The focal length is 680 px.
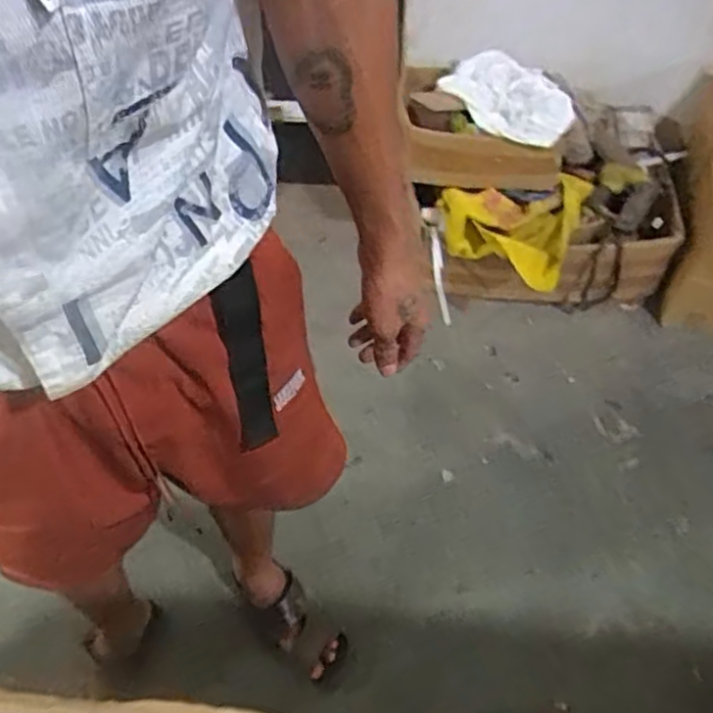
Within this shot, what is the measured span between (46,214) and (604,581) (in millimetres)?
1150

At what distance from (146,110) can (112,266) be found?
0.312 ft

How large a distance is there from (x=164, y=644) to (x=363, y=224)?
0.938 meters

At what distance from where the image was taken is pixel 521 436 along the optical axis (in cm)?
133.6

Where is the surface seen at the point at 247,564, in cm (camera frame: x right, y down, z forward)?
(-16.3, 31.1, 101.3)

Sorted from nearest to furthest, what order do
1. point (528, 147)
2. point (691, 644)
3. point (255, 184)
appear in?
point (255, 184)
point (691, 644)
point (528, 147)

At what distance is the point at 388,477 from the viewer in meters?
1.330

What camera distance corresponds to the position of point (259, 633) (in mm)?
1193

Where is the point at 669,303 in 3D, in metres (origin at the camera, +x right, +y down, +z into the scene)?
(0.681, -0.116, 1.477)

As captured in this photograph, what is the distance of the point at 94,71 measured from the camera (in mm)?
242

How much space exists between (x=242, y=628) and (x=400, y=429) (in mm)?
473

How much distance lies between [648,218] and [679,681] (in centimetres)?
85.2

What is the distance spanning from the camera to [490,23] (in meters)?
1.383

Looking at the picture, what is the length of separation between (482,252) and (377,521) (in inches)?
21.99

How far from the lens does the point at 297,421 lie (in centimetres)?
69.9

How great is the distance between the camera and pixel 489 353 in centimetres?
146.3

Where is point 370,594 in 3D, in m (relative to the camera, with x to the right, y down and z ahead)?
(0.026, 0.428, 1.223)

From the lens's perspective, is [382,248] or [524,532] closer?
[382,248]

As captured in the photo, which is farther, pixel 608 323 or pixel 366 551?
pixel 608 323

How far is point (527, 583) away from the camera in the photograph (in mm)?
1189

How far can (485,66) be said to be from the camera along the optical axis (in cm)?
122.3

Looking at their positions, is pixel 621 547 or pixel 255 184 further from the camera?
pixel 621 547

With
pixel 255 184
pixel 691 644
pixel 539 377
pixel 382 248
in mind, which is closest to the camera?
pixel 255 184
